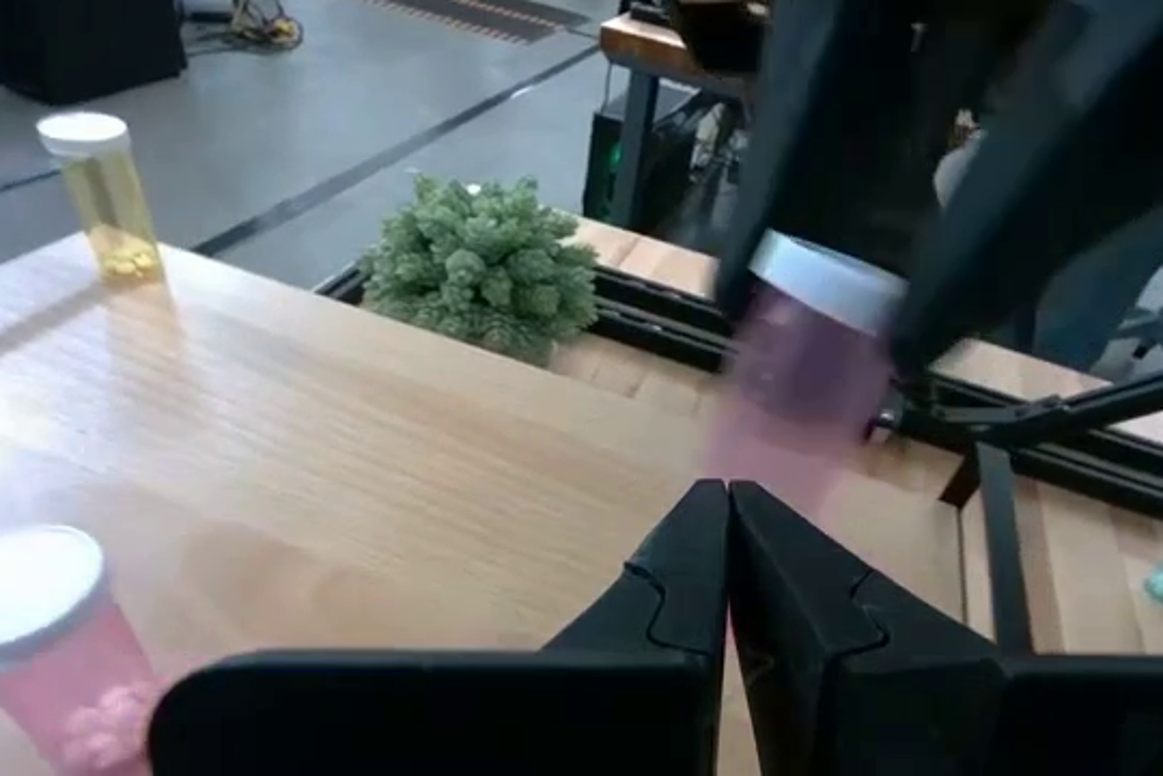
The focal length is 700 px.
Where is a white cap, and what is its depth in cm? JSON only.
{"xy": [838, 287], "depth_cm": 11.0}
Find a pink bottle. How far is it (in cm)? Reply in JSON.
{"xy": [810, 363], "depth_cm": 11.5}
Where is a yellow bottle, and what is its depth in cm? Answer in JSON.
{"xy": [82, 136], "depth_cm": 25.4}
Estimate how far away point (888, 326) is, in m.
0.108
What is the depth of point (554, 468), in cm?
24.9
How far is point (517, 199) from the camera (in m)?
0.425
